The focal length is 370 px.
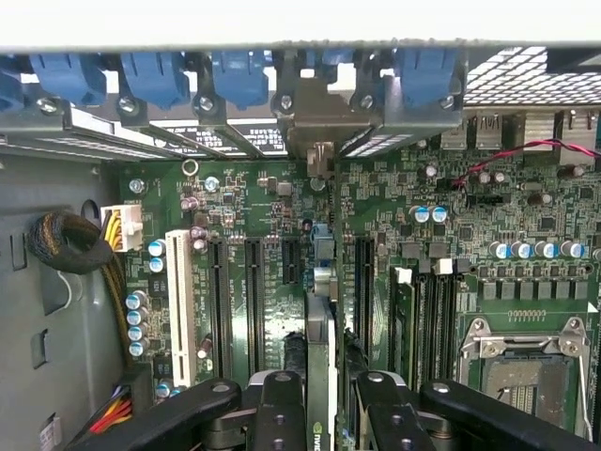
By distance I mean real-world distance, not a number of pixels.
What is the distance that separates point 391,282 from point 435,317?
0.033 metres

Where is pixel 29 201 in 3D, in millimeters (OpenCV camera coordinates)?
(-108, -11, 146)

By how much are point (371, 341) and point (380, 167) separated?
9.8 cm

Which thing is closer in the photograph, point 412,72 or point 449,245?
point 412,72

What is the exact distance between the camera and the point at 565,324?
0.211 meters

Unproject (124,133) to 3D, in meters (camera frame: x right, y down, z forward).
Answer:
(-0.058, -0.032, 0.122)

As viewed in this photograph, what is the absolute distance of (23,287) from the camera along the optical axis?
14.4cm

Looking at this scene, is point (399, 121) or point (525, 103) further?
point (525, 103)

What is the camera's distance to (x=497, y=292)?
208 millimetres

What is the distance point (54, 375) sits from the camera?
16.1 centimetres

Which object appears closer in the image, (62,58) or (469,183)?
(62,58)

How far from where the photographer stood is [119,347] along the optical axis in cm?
21.3

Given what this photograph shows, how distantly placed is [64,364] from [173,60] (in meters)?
0.154

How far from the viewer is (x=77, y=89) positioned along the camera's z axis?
83mm

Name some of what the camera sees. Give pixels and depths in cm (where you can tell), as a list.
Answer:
- blue slot clips [240, 75]: 8.1 cm
- motherboard [452, 235]: 20.7 cm
- gpu [320, 356]

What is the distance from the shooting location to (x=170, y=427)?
0.272 ft

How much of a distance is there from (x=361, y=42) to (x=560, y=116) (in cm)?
16.6

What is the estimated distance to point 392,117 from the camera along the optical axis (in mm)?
94
